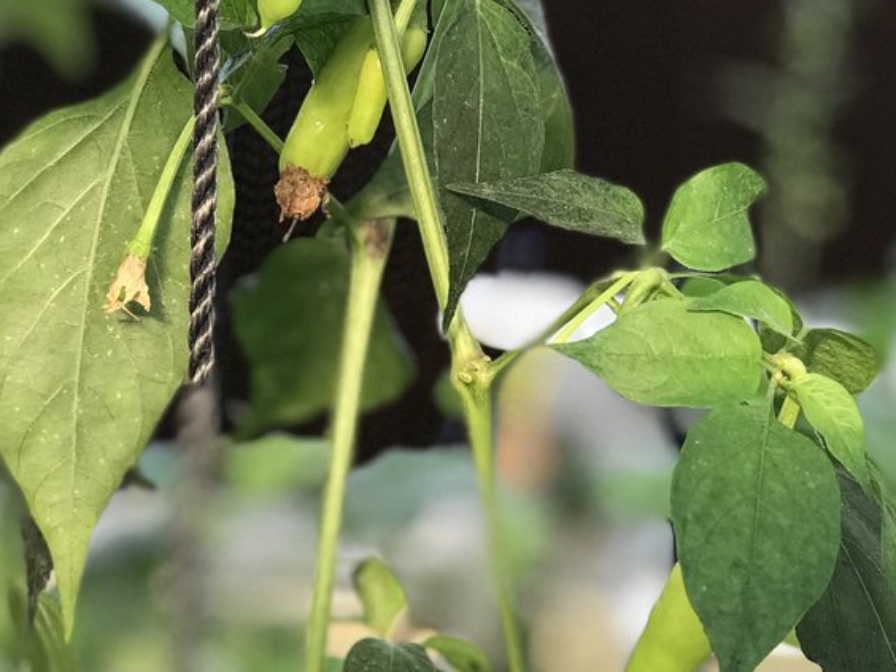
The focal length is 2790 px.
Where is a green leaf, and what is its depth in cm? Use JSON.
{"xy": [62, 289], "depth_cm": 48.3}
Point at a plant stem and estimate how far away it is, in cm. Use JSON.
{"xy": [463, 340], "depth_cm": 46.9}
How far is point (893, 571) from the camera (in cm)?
45.7
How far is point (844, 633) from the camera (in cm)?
44.8
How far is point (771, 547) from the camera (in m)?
0.41
